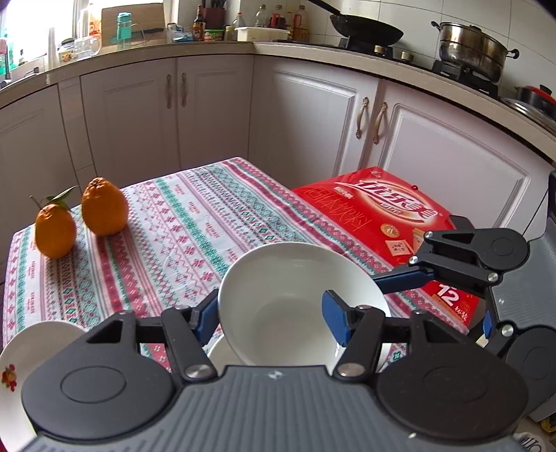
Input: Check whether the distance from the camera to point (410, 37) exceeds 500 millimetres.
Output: yep
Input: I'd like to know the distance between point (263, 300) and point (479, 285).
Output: 146 millimetres
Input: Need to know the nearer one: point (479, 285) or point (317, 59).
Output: point (479, 285)
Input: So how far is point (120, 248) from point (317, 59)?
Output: 805 millimetres
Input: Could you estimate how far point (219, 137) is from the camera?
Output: 1131 millimetres
